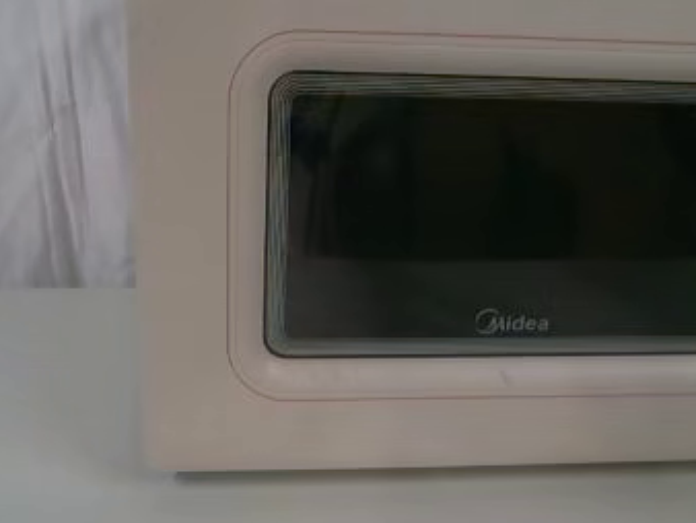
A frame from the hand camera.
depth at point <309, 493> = 39.2 cm.
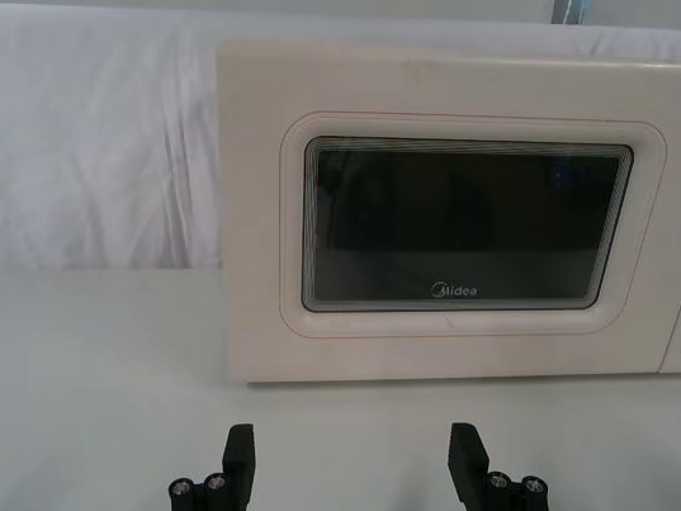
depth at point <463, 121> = 32.1 cm.
